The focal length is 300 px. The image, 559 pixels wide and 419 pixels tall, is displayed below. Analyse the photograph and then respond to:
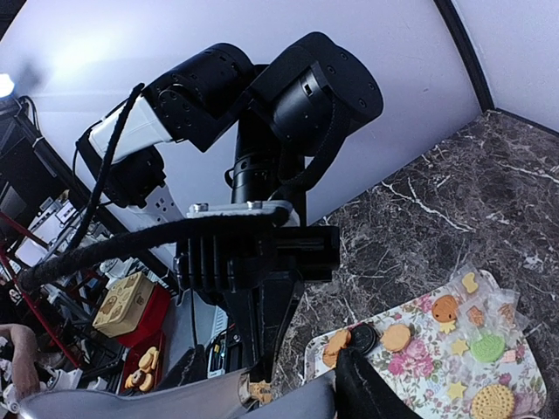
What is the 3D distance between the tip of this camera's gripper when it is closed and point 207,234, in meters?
0.050

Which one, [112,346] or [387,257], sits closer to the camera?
[387,257]

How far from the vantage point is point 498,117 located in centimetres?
53.5

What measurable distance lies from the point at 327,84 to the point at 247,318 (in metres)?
0.145

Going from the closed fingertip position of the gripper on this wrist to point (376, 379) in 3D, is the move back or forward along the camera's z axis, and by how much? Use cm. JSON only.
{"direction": "back", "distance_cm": 2.4}

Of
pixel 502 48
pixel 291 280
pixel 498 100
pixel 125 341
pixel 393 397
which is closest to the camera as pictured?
pixel 393 397

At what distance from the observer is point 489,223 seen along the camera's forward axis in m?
0.388

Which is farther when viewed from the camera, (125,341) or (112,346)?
(112,346)

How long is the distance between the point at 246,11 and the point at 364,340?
2.109ft

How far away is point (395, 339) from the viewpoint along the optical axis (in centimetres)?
34.5

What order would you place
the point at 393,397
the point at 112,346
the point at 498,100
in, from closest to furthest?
the point at 393,397
the point at 498,100
the point at 112,346

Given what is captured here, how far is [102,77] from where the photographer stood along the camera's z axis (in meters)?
0.579

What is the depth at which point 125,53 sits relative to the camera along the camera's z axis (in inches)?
21.91

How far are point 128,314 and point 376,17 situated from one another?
971mm

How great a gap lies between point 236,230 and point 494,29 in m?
0.678

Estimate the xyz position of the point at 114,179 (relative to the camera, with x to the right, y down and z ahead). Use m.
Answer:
(-0.216, -0.043, 0.373)

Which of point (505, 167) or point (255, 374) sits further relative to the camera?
point (505, 167)

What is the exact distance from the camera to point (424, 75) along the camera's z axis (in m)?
0.595

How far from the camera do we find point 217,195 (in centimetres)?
74.7

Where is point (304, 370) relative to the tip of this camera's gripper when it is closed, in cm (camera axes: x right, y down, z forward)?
(5.1, 19.6, 32.3)

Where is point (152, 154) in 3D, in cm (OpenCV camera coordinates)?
(-17.7, -8.3, 41.8)

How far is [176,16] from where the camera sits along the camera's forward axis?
526mm

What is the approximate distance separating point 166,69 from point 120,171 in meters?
0.329

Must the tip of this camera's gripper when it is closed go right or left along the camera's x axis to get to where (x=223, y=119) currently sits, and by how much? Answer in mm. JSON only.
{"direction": "left", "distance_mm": 34}

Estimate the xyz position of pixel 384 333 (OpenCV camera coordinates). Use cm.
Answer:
(15.4, 16.6, 36.3)

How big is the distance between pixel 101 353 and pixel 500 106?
3.346m

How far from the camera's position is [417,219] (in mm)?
506
